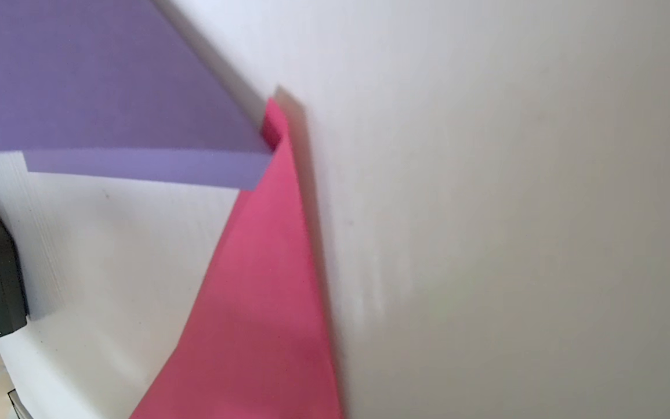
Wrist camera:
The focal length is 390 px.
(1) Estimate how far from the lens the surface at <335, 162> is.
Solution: 5.8 cm
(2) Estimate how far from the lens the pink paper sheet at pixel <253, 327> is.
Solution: 8.3 cm
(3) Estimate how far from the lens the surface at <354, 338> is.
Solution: 6.7 cm
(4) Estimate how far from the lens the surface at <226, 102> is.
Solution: 6.4 cm
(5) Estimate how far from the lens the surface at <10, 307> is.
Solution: 22.9 cm
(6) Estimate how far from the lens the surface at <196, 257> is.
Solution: 9.2 cm
